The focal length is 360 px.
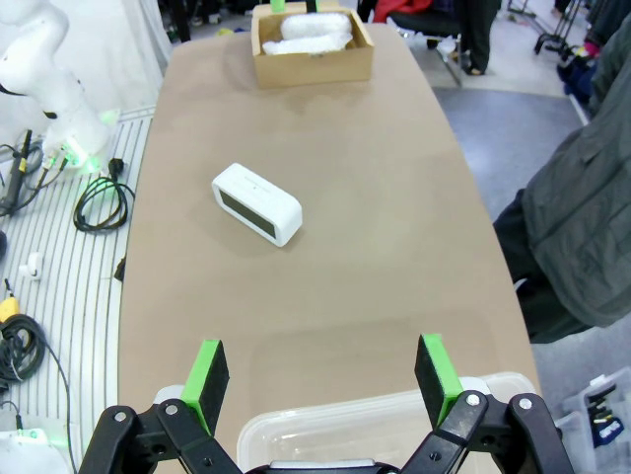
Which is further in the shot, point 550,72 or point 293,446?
point 550,72

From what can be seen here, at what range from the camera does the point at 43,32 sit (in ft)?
1.606

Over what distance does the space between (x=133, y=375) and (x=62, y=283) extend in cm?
37.0

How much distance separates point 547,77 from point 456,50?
890 millimetres

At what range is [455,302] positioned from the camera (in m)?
0.488

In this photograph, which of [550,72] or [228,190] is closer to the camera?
[228,190]

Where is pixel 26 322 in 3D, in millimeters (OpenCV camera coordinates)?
(-607, 163, 565)

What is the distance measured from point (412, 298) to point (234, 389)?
0.897ft

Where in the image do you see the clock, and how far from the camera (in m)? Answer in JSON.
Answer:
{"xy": [257, 204], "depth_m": 0.482}

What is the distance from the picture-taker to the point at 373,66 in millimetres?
747

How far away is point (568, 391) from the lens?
125.6cm

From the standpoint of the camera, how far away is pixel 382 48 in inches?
30.94

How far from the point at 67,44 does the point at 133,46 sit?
0.379m

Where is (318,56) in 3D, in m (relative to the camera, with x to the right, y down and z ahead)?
(0.006, -0.371, 0.649)

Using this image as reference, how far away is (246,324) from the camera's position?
0.477m

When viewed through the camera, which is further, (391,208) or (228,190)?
(391,208)

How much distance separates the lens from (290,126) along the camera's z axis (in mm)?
650

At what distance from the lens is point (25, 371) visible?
0.529 metres
